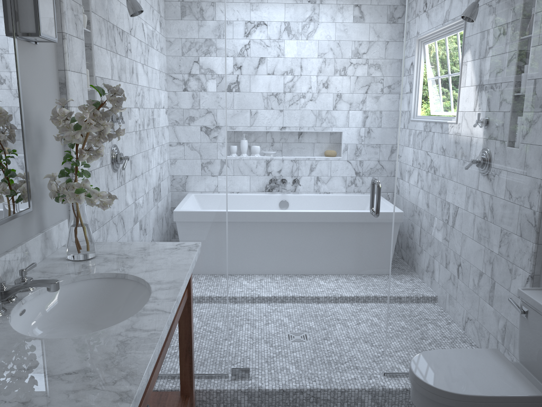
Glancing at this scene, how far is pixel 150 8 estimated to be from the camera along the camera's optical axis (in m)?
6.49

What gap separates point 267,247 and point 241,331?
1150 millimetres

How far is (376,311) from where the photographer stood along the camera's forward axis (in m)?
4.84

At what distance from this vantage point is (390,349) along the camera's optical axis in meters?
4.39

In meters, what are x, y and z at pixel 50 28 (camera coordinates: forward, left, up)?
(1.84, 0.86, 0.68)

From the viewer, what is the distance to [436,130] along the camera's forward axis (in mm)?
5739

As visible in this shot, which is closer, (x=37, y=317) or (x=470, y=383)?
(x=37, y=317)

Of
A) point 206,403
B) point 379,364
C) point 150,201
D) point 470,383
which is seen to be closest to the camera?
point 470,383

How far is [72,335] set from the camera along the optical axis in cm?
160

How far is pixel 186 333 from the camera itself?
216 centimetres

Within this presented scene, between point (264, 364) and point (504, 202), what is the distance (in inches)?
115

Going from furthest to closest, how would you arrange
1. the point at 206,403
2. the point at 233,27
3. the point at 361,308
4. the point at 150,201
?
the point at 233,27
the point at 150,201
the point at 361,308
the point at 206,403

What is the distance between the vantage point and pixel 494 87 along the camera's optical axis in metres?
5.31

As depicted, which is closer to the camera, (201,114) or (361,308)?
(361,308)

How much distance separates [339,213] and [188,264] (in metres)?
3.67

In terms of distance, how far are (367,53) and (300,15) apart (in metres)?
1.12

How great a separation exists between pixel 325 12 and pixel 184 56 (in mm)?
2149

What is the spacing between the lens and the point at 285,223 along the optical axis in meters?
5.37

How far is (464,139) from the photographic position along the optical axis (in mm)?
5351

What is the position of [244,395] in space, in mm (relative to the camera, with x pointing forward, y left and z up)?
(2378, 135, -970)

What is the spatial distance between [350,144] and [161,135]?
2.54m

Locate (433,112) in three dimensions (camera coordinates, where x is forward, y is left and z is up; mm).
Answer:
(6243, -2158, 1207)

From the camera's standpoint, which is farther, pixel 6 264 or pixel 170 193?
pixel 170 193
